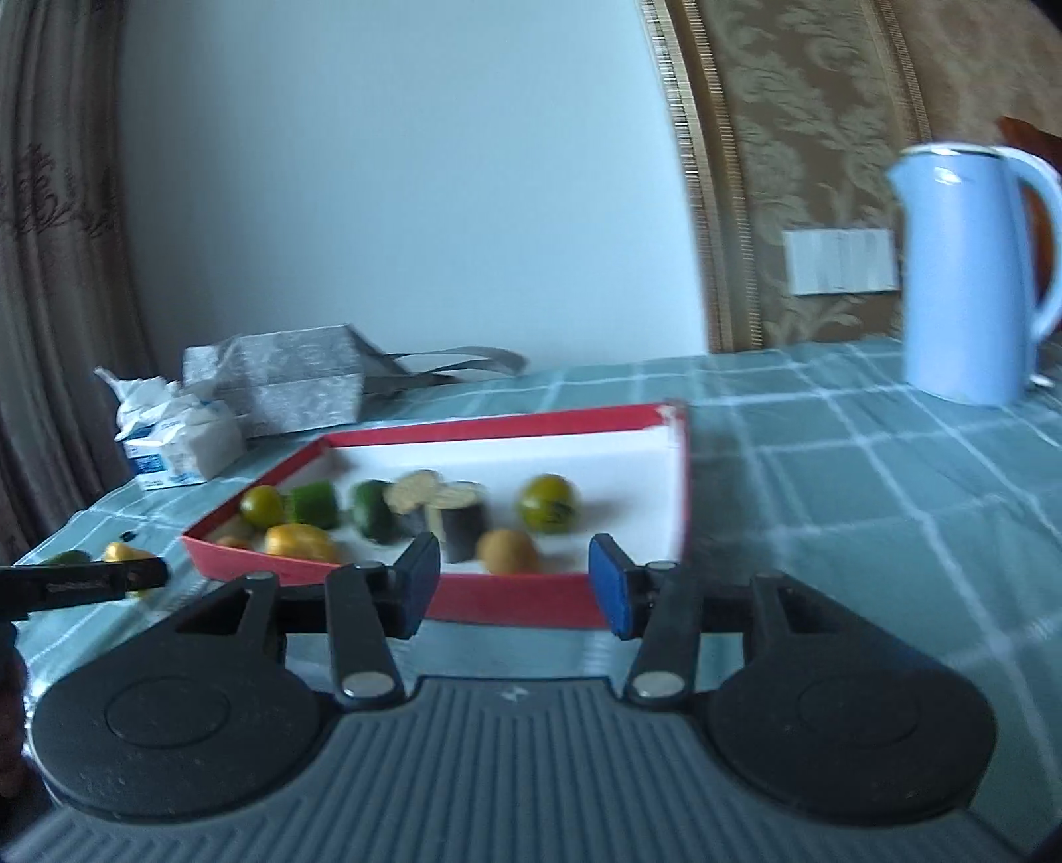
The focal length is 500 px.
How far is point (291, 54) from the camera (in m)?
0.693
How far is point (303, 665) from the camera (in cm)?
19.9
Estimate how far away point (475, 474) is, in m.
0.372
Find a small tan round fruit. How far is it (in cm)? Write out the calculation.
Position in the image: (506, 552)
Edges: (476, 554), (536, 549)
Size in pixels = √((536 − 476)² + (554 − 549)²) = 60 px
True size ≈ 3.0 cm
Distance from the camera = focal length × true size / size in pixels = 500 × 3.0 / 60 = 25.0 cm
